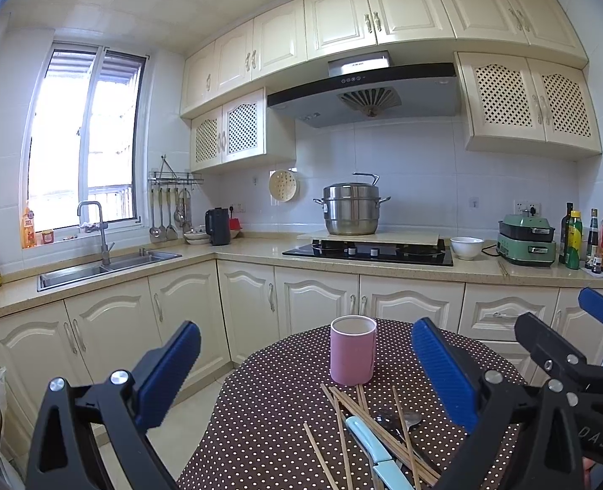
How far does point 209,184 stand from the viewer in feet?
6.683

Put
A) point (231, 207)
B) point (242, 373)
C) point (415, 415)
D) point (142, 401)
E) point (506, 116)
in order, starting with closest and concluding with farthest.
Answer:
point (142, 401)
point (415, 415)
point (242, 373)
point (506, 116)
point (231, 207)

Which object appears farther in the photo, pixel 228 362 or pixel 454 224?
pixel 228 362

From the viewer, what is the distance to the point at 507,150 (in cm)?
99.9

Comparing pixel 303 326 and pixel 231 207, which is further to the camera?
pixel 231 207

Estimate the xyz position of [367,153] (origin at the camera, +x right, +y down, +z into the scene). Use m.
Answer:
(0.400, -0.560, 1.464)

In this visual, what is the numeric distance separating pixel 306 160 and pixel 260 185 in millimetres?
417

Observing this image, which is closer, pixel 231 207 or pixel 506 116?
pixel 506 116

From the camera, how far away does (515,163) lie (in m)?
1.023

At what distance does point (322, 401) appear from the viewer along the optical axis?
33.4 centimetres

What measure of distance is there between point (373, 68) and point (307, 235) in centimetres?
101.0

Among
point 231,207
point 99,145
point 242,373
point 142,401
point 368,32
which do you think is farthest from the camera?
point 231,207

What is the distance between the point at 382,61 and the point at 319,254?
1.016 metres

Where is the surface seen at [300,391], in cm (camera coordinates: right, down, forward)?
(-0.2, 23.0, 35.9)

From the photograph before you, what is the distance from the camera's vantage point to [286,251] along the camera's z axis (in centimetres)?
128.5

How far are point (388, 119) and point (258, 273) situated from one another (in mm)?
1167

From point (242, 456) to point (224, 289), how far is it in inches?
50.28

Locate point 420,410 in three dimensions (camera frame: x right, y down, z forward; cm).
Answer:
(17.0, 23.7, 28.7)

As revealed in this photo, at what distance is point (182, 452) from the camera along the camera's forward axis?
822 mm

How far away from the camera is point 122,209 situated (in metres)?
1.488

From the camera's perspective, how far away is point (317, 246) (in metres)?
1.285

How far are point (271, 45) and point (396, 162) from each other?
1053mm

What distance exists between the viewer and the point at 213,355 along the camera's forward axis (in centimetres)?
142.5
